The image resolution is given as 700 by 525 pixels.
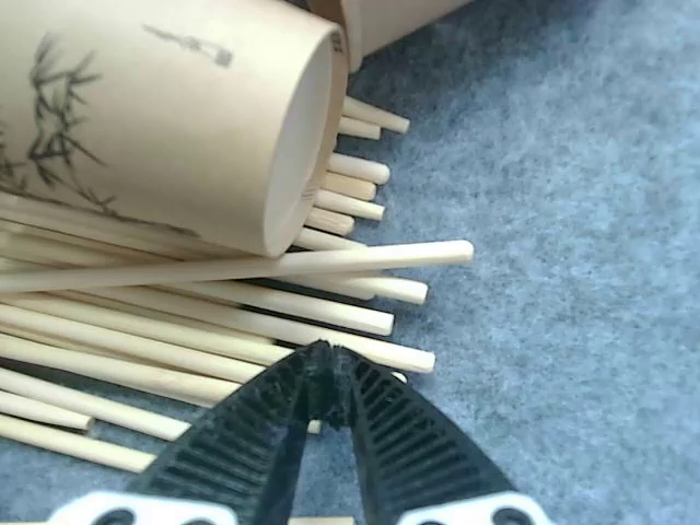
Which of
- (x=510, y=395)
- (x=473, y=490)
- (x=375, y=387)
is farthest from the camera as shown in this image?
(x=510, y=395)

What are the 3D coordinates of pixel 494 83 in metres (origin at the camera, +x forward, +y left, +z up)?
(0.141, -0.038, 0.051)

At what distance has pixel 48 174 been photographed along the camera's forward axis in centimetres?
9.7

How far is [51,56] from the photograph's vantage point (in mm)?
85

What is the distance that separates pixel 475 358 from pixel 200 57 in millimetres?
96

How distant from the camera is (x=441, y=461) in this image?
0.282 feet

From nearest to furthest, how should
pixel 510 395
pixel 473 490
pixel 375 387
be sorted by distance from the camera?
pixel 473 490
pixel 375 387
pixel 510 395

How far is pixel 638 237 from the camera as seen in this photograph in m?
0.130

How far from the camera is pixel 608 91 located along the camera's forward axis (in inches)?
5.35

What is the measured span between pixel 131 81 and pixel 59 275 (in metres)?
0.082

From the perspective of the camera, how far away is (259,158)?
8.8 cm

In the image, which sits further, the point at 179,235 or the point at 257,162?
the point at 179,235

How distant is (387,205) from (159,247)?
0.065m

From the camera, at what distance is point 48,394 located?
141 millimetres

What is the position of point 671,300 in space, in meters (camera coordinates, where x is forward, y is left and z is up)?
(0.127, -0.079, -0.010)

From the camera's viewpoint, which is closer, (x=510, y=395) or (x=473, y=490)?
(x=473, y=490)

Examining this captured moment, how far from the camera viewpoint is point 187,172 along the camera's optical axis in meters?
0.091

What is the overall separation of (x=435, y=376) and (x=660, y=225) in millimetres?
71

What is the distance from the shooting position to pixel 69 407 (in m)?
0.141

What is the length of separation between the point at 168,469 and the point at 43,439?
82 millimetres

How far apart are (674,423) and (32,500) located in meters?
0.176

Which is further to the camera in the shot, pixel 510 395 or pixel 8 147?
pixel 510 395

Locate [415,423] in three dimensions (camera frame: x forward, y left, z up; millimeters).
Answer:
(95, -10, -31)
